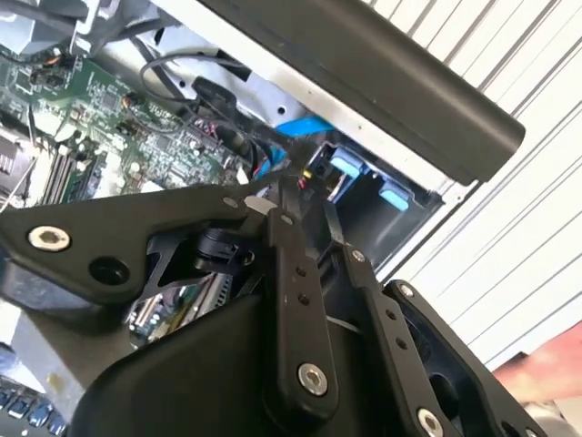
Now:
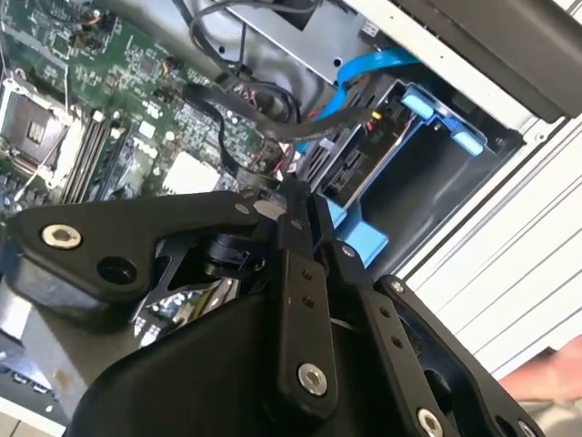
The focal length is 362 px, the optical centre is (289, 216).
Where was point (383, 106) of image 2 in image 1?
[314, 164]
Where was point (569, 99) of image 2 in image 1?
[479, 167]
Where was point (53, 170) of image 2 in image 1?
[24, 199]
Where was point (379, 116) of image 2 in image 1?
[310, 176]
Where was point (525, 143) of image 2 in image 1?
[444, 203]
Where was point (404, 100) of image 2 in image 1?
[332, 161]
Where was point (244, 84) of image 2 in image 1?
[203, 119]
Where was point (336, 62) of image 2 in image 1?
[281, 110]
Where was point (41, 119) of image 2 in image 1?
[9, 152]
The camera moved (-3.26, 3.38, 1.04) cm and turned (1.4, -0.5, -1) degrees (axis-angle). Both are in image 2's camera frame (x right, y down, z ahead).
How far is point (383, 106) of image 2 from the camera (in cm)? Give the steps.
Same point in image 1: (314, 164)
Lens distortion: small
With the camera's turn undone = (314, 164) rotated by (-1.4, 0.5, 1) degrees = (318, 173)
Shift in y = 173 − 106 = 67 px
Pixels from centre = 173 − 216 = -43 px
Depth = (focal length × move down − pixels from centre × move ahead) ÷ shift = (362 × 3.38 − (-43) × 1.04) ÷ 67 = (1223.56 − (-44.72)) ÷ 67 = 1268.28 ÷ 67 = 18.9 cm
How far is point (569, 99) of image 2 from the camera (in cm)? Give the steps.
Same point in image 1: (479, 167)
Lens distortion: small
With the camera's turn undone = (479, 167) rotated by (-1.4, 0.5, 1) degrees = (483, 179)
Shift in x = 483 − 569 = -86 px
Pixels from centre = 483 − 289 = 194 px
Depth = (focal length × move right − pixels from centre × move ahead) ÷ shift = (362 × (-3.26) − 194 × 1.04) ÷ (-86) = (-1180.12 − 201.76) ÷ (-86) = -1381.88 ÷ (-86) = 16.1 cm
